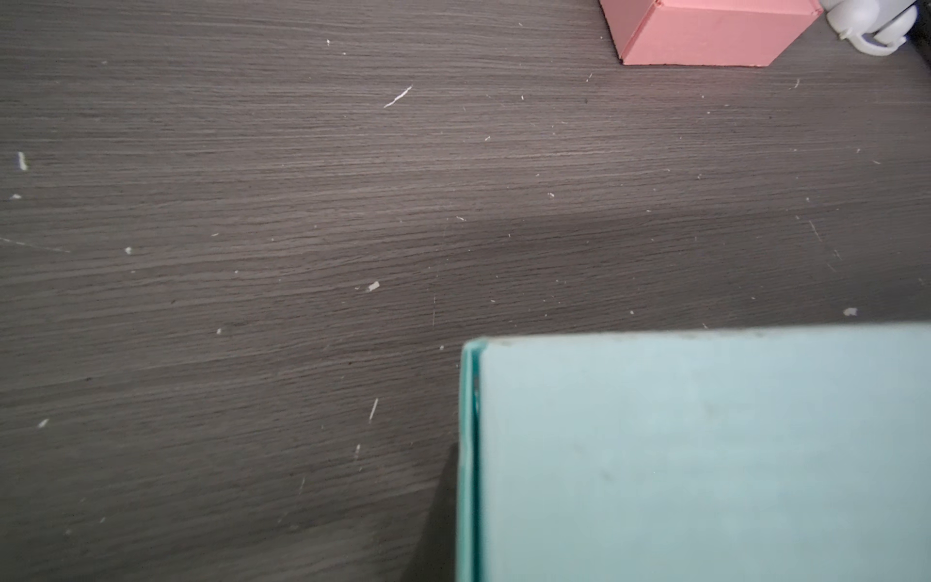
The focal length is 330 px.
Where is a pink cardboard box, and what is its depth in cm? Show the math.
Location: (742, 33)
Endpoints: (611, 33), (800, 33)
Span in pixels = 800 - 611 = 189 px
Physical span: about 15.3 cm
Distance from the camera = focal length * physical span / span in pixels = 330 * 15.3 / 189 = 26.7 cm
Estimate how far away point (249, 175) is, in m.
0.17
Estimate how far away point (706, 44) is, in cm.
24.8
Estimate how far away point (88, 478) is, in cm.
12.9
